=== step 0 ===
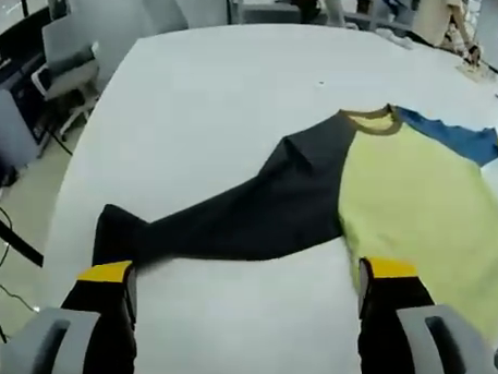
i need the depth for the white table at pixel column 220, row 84 42.0 cm
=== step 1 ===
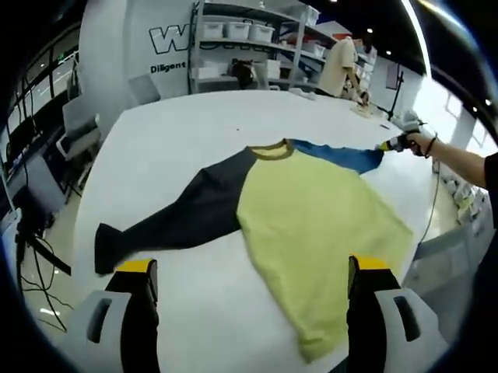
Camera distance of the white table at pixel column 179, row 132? 46.0 cm
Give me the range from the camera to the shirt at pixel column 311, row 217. 27.1 cm
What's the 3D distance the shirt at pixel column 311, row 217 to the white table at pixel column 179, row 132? 44.2 cm
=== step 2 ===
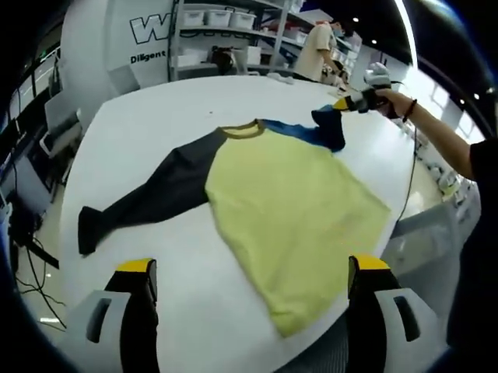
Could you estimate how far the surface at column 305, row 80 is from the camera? 135.6 cm
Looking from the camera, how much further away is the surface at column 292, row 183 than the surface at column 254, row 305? 14.5 cm
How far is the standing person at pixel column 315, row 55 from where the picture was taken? 113.0 cm
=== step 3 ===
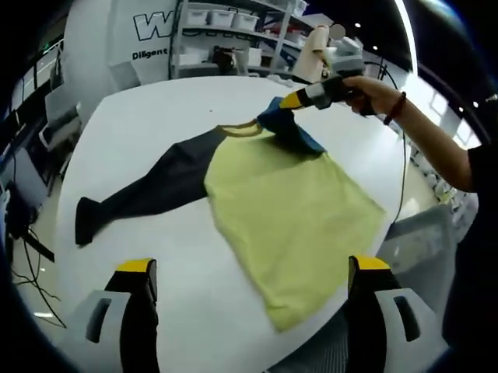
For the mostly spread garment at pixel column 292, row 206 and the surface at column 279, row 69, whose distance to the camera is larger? the surface at column 279, row 69
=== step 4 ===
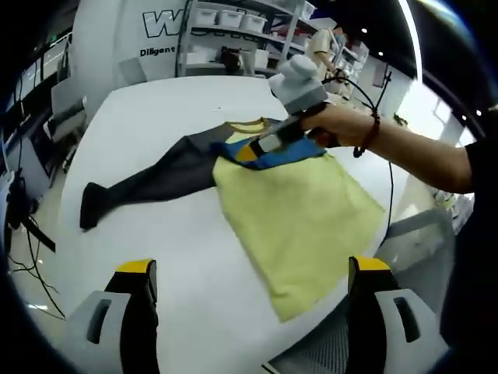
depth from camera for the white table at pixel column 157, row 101 48.5 cm
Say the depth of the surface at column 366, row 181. 40.5 cm
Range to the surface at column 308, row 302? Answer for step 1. 16.8 cm
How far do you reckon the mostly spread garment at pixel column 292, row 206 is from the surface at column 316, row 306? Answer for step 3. 17.1 cm
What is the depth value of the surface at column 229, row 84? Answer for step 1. 204.7 cm
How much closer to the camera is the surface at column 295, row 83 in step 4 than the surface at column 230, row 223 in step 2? 5.7 cm
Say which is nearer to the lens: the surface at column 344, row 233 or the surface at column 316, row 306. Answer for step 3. the surface at column 316, row 306
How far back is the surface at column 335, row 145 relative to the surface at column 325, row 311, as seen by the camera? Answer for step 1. 34.5 cm
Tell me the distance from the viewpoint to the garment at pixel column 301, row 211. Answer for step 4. 27.5 cm
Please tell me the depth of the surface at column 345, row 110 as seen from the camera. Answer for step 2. 34.9 cm
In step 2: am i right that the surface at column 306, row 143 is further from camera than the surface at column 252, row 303 yep
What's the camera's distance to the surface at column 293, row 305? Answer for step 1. 16.6 cm
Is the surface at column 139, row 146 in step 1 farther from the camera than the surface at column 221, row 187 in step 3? yep
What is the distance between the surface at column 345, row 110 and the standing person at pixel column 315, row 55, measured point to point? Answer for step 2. 136.5 cm
